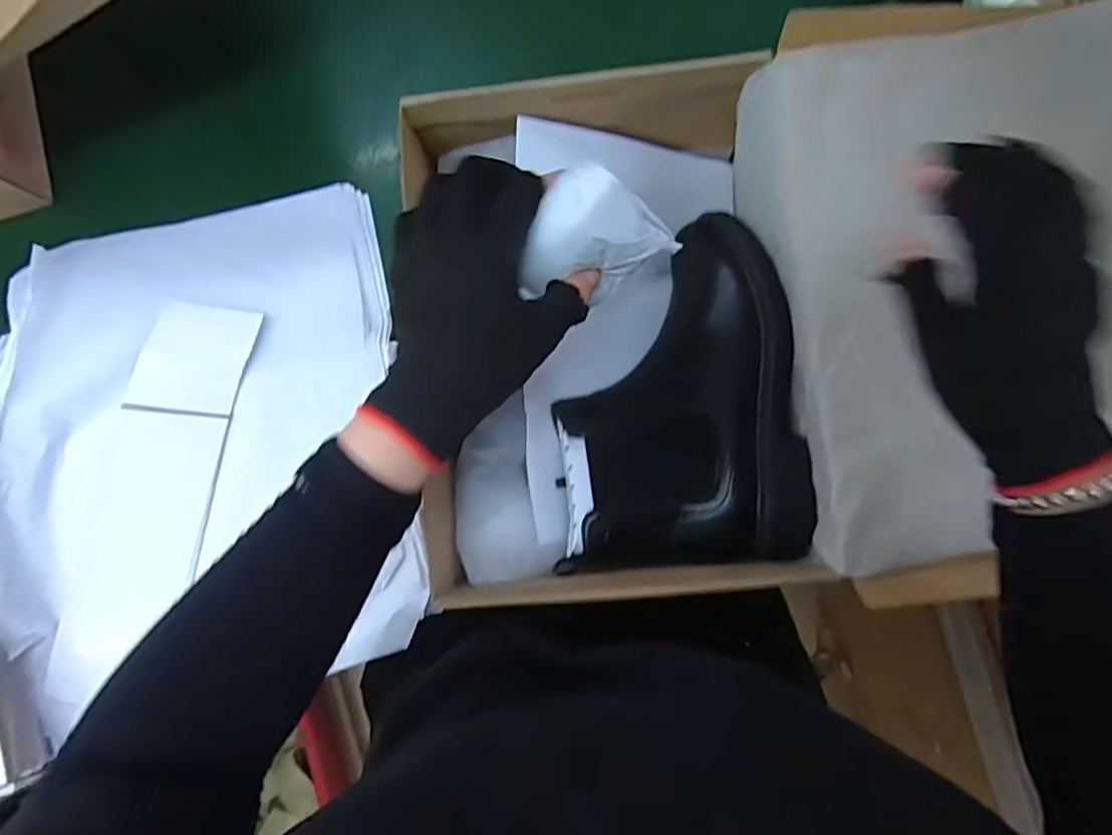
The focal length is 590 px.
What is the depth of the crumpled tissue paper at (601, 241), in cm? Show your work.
Edge pixels: (523, 248), (680, 247)
Real size ≈ 8.5 cm
Apparent size = √((680 − 523)² + (248 − 247)²) = 157 px
Depth = focal length × real size / apparent size = 590 × 8.5 / 157 = 31.9 cm
